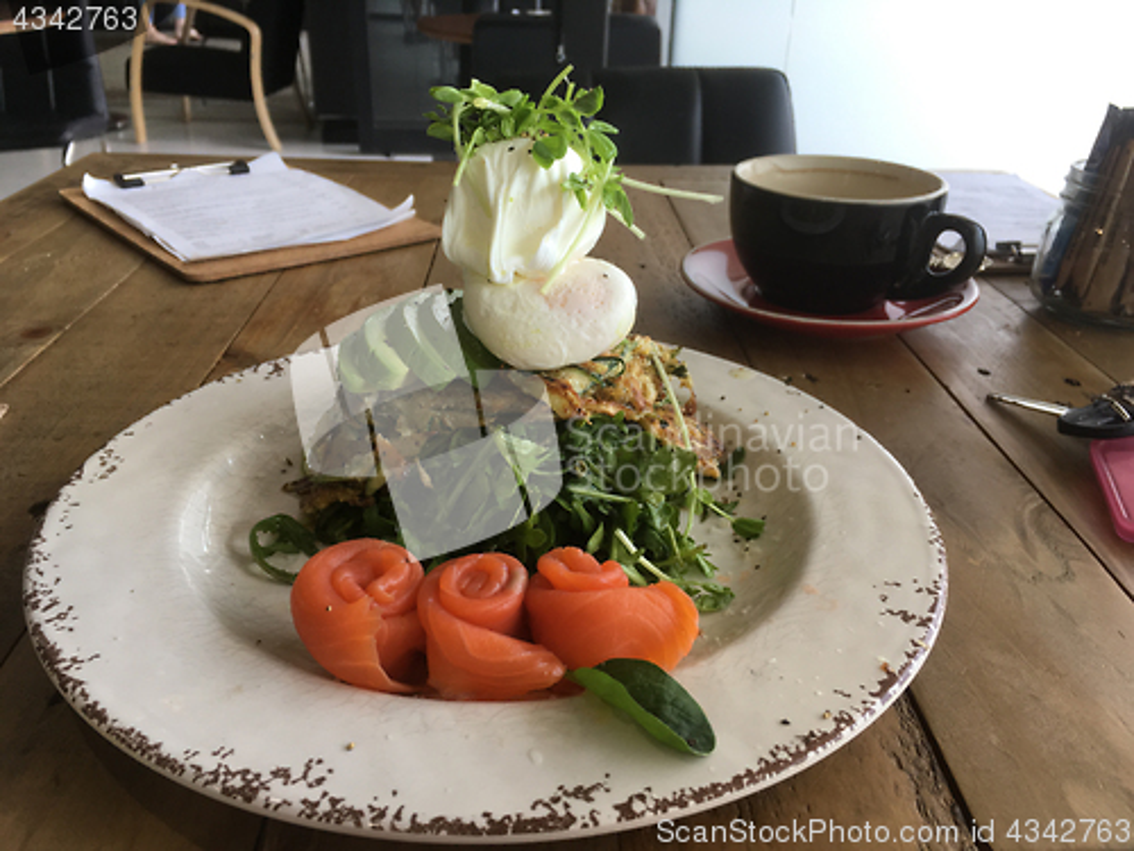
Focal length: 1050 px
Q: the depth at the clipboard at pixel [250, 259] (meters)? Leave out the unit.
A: 0.628
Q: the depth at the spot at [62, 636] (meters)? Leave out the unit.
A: 0.306
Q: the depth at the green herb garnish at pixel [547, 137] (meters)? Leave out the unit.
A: 0.360
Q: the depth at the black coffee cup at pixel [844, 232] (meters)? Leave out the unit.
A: 0.507
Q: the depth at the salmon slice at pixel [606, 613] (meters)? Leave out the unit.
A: 0.314
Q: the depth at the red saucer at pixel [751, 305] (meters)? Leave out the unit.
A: 0.551
